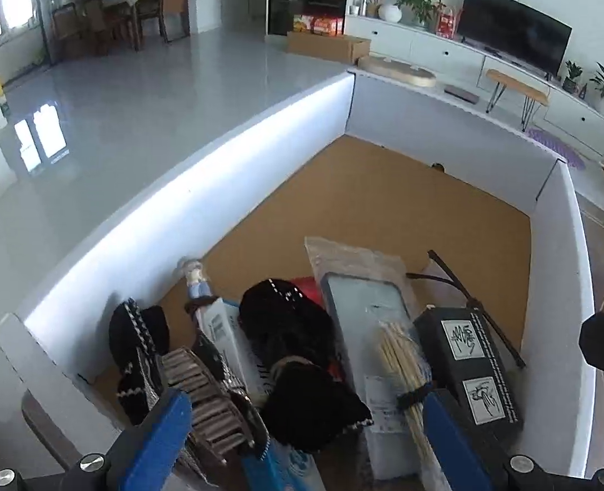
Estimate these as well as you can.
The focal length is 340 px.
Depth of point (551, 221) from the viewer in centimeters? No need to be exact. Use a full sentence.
Point (551, 221) appears at a camera distance of 31 centimeters.
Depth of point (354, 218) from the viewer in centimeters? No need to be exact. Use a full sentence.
Point (354, 218) appears at a camera distance of 36 centimeters.
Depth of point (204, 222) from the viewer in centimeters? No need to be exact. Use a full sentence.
Point (204, 222) appears at a camera distance of 28 centimeters.
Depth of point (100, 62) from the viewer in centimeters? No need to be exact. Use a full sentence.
Point (100, 62) appears at a camera distance of 305 centimeters.
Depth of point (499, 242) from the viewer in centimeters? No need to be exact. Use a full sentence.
Point (499, 242) appears at a camera distance of 35 centimeters.
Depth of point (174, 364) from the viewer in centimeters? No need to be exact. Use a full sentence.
Point (174, 364) appears at a camera distance of 18 centimeters.
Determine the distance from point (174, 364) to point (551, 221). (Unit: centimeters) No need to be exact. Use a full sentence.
Going straight from point (174, 364) to point (551, 221) covers 39 centimeters.
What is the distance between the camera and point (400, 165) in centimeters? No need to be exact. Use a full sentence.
The depth of point (400, 165) is 44 centimeters.
